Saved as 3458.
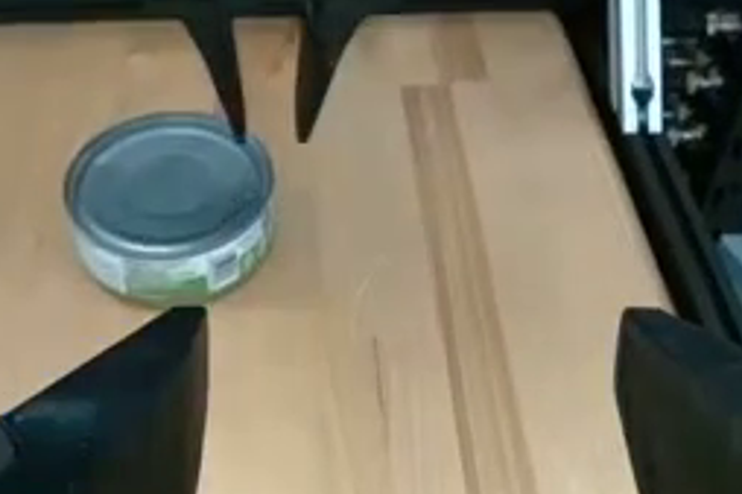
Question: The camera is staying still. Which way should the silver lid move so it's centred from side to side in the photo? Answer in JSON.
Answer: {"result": "right"}

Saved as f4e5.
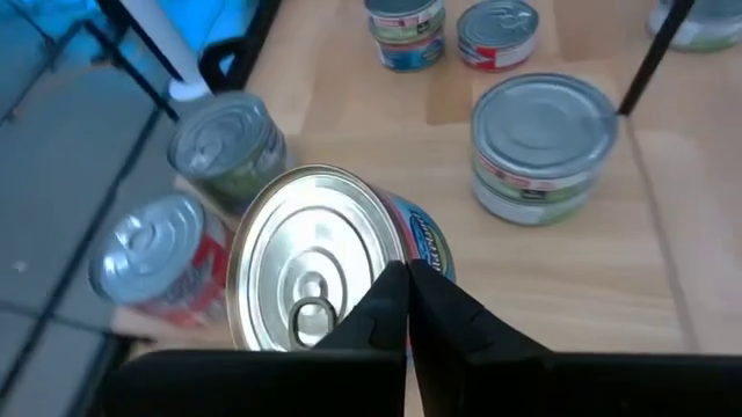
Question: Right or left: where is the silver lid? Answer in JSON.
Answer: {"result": "right"}

